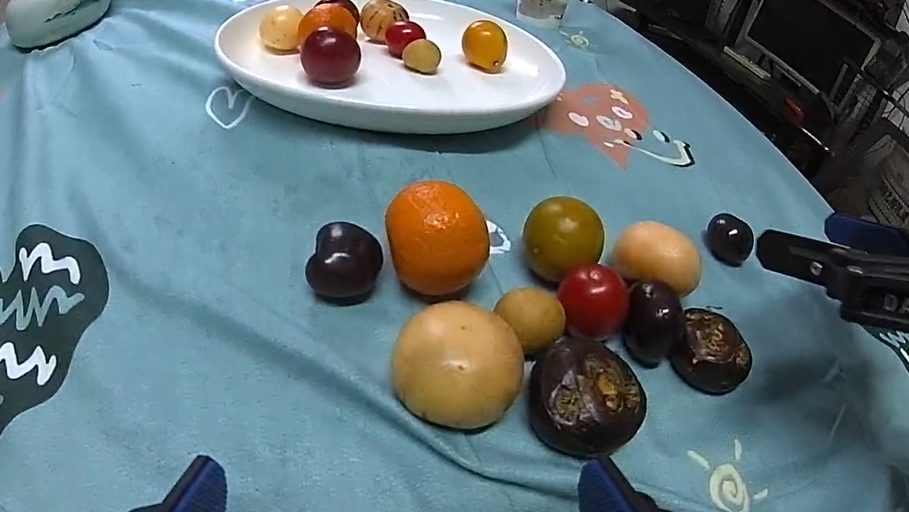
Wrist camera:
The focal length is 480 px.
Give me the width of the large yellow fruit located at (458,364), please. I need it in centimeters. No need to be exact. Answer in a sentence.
The estimated width of the large yellow fruit located at (458,364) is 4cm.
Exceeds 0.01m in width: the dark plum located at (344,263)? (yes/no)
yes
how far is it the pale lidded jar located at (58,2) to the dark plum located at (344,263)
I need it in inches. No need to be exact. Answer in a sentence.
The estimated distance from the dark plum located at (344,263) to the pale lidded jar located at (58,2) is 20in.
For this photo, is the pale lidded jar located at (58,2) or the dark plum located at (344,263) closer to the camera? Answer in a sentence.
Comparing the pale lidded jar located at (58,2) and the dark plum located at (344,263), the smaller distance from the camera belongs to the dark plum.
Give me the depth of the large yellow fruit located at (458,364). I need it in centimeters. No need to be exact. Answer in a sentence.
The camera sees the large yellow fruit located at (458,364) at a depth of 15cm.
